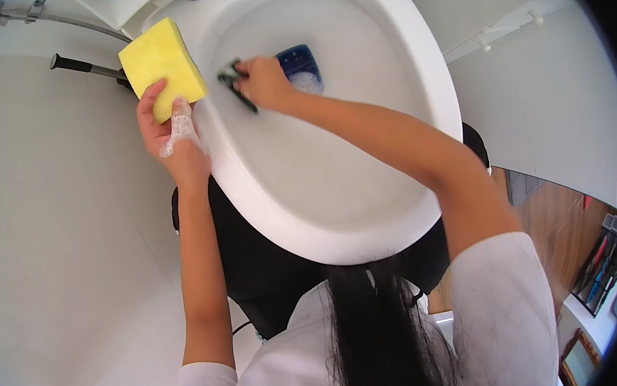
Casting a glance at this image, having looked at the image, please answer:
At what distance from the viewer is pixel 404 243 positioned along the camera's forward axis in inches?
11.22

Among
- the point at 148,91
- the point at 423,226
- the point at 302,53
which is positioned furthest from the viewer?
the point at 302,53

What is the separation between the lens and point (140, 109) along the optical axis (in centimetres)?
17.9

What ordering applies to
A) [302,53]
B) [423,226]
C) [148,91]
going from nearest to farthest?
[148,91] → [423,226] → [302,53]

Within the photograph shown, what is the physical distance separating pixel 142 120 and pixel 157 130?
0.02 meters

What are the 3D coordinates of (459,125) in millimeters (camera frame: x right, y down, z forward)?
(201, -89, 244)

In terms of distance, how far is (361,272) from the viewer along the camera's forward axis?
290 mm

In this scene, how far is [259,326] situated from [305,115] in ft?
1.31

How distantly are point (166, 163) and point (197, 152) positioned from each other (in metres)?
0.04

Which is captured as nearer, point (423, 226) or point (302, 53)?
point (423, 226)

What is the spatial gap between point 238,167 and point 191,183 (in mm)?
63

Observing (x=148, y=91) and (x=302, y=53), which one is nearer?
(x=148, y=91)

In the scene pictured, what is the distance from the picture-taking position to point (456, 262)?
14.4 cm

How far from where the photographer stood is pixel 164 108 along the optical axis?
0.670 ft

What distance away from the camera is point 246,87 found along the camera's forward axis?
0.924 feet

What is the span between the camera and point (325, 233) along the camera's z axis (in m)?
0.29

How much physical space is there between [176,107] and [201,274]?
207 mm

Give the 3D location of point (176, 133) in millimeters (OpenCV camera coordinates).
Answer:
(-131, -61, 197)

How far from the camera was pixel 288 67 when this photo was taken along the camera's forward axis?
422 millimetres

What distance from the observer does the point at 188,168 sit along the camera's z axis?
22.4 cm

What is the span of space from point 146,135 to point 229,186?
125 mm

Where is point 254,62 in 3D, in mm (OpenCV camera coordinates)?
(-71, -180, 273)
